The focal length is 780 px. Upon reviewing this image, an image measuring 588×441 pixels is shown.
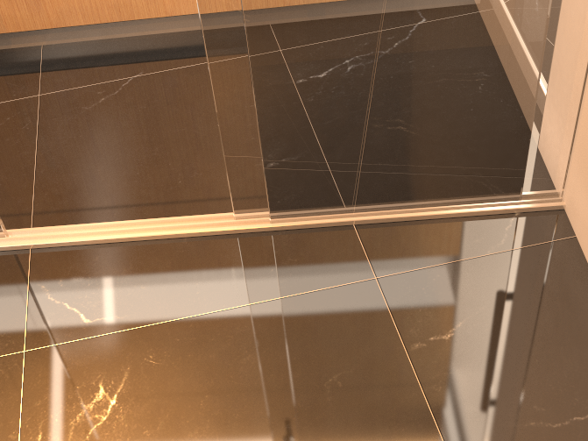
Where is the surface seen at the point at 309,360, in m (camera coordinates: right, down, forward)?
(0.04, 0.36, 2.02)

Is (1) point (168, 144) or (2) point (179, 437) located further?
(1) point (168, 144)

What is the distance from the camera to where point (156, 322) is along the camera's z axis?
2153 mm

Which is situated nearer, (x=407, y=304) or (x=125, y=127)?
(x=407, y=304)

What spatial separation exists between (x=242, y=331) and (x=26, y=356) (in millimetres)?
597

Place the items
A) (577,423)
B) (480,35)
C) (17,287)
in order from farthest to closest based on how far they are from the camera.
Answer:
(17,287), (480,35), (577,423)

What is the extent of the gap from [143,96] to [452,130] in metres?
1.34

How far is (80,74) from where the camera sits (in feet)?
10.4

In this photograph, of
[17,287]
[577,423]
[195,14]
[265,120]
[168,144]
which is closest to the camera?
[577,423]

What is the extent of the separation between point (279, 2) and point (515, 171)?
87cm

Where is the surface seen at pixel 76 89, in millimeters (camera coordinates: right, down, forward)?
(-877, -528, 3084)

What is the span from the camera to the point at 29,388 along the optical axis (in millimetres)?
2015

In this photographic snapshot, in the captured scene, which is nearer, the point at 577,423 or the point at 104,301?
the point at 577,423

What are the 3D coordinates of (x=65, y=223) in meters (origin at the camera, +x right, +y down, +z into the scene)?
(-0.75, 0.01, 2.49)

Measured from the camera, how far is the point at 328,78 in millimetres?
2041

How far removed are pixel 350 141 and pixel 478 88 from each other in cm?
37

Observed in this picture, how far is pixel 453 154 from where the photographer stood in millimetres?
2227

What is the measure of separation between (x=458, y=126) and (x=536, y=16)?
357mm

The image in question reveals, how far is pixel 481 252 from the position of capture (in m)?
2.26

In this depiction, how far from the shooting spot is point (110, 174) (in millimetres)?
2657

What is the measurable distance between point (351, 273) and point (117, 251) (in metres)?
0.72

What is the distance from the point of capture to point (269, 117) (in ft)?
6.95

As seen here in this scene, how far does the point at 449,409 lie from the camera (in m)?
1.89
